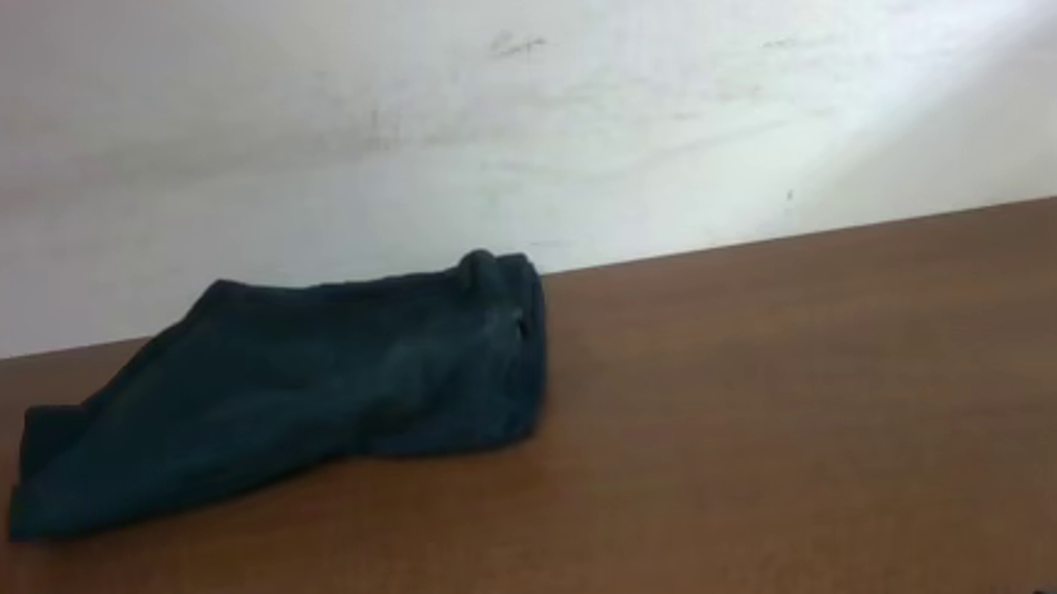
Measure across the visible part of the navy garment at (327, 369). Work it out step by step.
True span ≈ 31.3 cm
Edge pixels: (22, 435), (542, 324)
Span in pixels = √((542 − 22)² + (435 − 324)²) = 532 px
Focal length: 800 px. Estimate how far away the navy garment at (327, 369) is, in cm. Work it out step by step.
Distance = focal length × true span / span in pixels = 800 × 31.3 / 532 = 47.1 cm
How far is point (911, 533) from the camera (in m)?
0.342
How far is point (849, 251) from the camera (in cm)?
59.7
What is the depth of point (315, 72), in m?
0.554
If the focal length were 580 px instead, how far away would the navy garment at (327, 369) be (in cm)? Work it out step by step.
Distance = focal length × true span / span in pixels = 580 × 31.3 / 532 = 34.1 cm
